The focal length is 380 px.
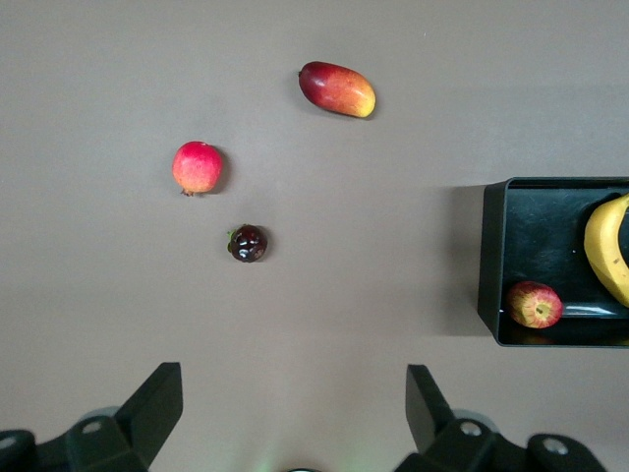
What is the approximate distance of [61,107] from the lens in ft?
2.08

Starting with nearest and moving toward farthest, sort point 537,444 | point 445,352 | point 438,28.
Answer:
1. point 537,444
2. point 438,28
3. point 445,352

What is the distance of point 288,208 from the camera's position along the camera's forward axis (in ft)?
2.09

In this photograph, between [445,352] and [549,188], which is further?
[445,352]

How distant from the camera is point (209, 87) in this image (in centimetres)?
61.7

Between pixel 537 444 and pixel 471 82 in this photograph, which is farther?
pixel 471 82

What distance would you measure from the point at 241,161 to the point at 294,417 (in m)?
0.46

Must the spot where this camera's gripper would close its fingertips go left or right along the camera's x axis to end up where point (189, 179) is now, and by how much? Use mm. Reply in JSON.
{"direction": "left", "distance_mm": 184}

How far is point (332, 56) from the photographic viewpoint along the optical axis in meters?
0.60

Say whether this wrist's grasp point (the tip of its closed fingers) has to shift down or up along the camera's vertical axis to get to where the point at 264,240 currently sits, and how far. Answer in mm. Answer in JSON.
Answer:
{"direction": "up", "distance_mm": 62}

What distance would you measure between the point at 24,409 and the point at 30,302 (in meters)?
0.21

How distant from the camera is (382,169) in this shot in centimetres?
61.9

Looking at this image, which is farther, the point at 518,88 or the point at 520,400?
the point at 520,400

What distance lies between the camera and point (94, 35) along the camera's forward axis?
24.25 inches

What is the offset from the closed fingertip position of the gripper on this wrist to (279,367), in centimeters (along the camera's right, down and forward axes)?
(-5.7, 16.4, 51.3)

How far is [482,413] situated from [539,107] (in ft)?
1.71

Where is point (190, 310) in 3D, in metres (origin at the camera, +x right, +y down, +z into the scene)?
(-0.226, 0.124, 0.672)

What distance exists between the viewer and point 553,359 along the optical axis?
25.46 inches

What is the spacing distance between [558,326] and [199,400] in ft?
2.06

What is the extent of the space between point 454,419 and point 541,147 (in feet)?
2.01

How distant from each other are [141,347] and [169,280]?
0.14 metres

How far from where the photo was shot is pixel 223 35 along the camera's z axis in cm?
60.4

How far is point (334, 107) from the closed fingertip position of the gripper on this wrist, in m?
0.49

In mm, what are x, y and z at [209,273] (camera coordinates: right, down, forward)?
(-187, 58, 661)

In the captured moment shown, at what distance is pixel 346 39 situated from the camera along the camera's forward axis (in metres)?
0.59

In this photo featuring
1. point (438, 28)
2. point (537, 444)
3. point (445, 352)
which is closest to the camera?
point (537, 444)

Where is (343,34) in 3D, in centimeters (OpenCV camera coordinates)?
(4.0, -32.2, 59.4)
